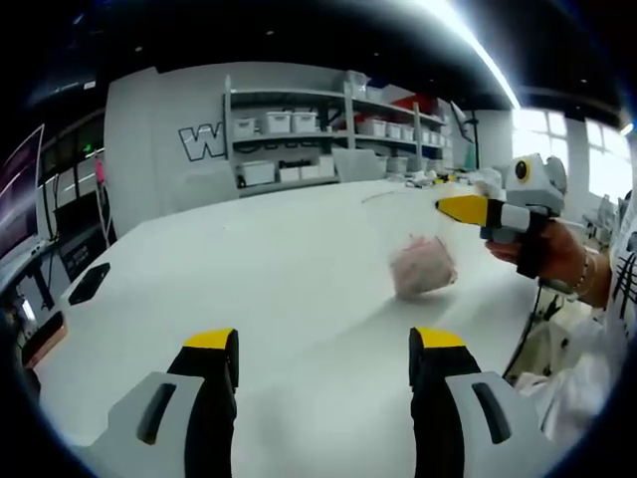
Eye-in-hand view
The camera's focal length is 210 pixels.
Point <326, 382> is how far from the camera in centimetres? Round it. 13
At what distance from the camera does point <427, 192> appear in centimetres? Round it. 17
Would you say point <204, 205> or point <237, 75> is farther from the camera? point <237, 75>
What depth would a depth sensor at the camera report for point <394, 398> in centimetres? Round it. 11
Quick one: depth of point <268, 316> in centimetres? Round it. 20
